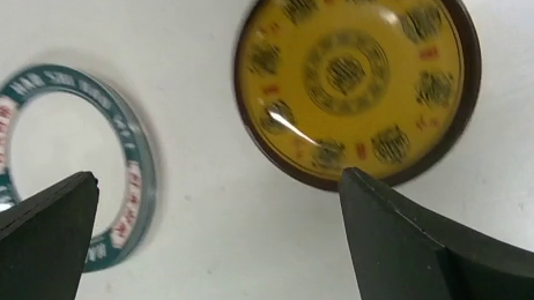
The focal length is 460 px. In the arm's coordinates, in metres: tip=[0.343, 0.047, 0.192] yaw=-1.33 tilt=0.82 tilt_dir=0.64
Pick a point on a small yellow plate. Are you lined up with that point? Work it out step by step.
Small yellow plate: pixel (358, 59)
Where the gripper would land if lowered straight down: (326, 116)
Gap right in the picture ≈ 0.020 m
Gap up in the picture ≈ 0.036 m
Picture right, in the arm's axes = (cos(yaw), sin(yaw)) = (cos(-1.33), sin(-1.33)) = (0.238, -0.971)
Picture up, in the arm's axes = (-sin(yaw), cos(yaw)) = (0.971, 0.238)
Move = gap right × picture right + gap up × picture up = 0.020 × (0.238, -0.971) + 0.036 × (0.971, 0.238) = (0.040, -0.011) m
Goal = tip + move = (0.343, 0.047) + (0.040, -0.011) = (0.383, 0.036) m
Length of the move = √(0.040² + (-0.011)²) = 0.041 m
Lined up (within 0.02 m)? 0.041 ≥ 0.02, so no
